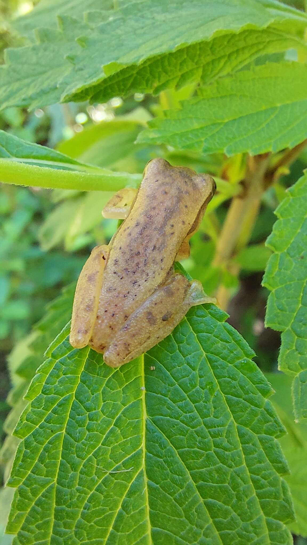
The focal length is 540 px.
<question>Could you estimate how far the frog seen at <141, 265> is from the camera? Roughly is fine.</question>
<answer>about 7 centimeters</answer>
